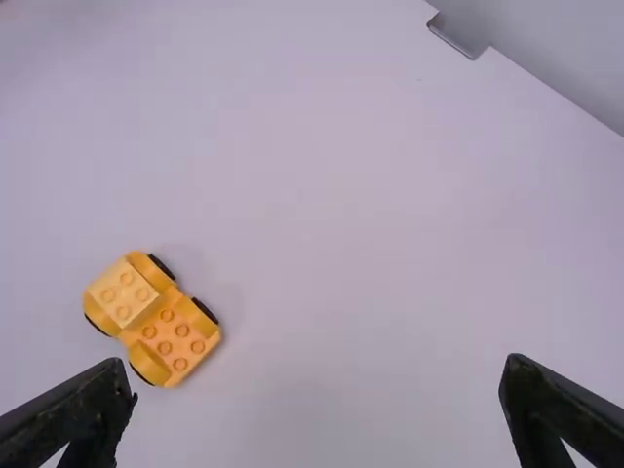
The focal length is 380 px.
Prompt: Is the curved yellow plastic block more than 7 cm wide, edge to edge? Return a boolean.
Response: false

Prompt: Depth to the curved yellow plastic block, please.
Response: 25.3 cm

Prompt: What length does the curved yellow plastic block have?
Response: 8.9 cm

